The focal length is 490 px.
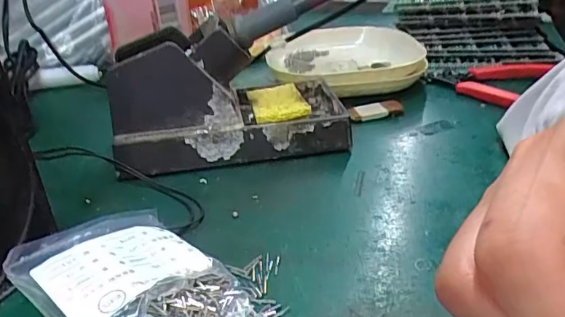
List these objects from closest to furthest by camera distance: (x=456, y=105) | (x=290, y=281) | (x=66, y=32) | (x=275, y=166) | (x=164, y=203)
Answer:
(x=290, y=281), (x=164, y=203), (x=275, y=166), (x=456, y=105), (x=66, y=32)

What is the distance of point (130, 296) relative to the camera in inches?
7.80

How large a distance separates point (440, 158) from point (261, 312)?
17.8 cm

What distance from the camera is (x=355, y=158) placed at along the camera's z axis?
1.079ft

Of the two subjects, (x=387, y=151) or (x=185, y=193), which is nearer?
(x=185, y=193)

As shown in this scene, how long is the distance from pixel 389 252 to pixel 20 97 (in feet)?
1.107

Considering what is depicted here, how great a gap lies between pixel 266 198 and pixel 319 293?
0.085m

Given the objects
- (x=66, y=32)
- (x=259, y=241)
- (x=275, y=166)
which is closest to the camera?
(x=259, y=241)

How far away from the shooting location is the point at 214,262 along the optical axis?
22.8 centimetres

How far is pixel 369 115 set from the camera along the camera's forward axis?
15.17 inches

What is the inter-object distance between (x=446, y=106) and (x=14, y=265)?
32.5cm

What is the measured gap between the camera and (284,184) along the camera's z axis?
0.312m

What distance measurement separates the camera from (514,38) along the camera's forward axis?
19.15 inches

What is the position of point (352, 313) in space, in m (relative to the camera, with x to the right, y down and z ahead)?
(0.030, 0.068, 0.213)

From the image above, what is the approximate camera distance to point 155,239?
0.772ft

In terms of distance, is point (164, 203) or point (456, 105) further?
point (456, 105)

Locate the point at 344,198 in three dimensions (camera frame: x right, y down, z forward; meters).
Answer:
(0.037, 0.024, 0.292)

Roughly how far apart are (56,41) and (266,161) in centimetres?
29.6

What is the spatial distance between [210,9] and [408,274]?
14.31 inches

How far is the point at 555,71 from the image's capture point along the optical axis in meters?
0.298

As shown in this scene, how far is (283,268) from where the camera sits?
239 mm

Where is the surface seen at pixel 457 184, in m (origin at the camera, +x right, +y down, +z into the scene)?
(0.108, 0.016, 0.301)

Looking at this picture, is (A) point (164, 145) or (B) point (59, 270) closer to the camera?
(B) point (59, 270)
